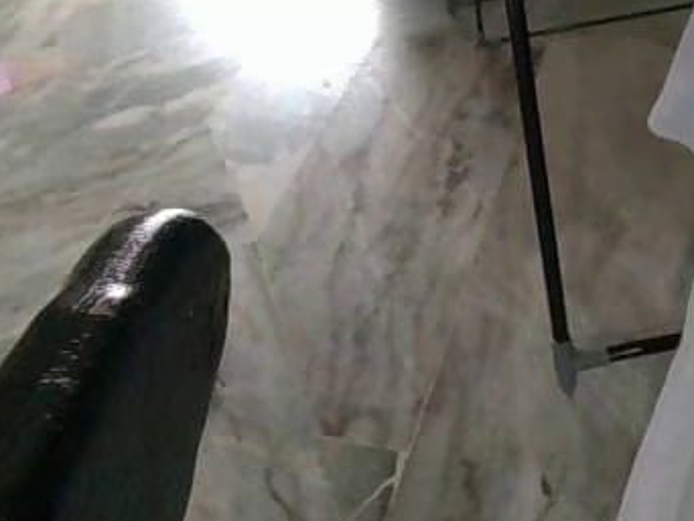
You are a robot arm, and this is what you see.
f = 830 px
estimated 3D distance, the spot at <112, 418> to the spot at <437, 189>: 103.7 centimeters
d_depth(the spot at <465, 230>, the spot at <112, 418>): 96.1 centimeters
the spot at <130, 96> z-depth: 137.7 centimeters
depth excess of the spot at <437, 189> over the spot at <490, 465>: 26.3 centimeters
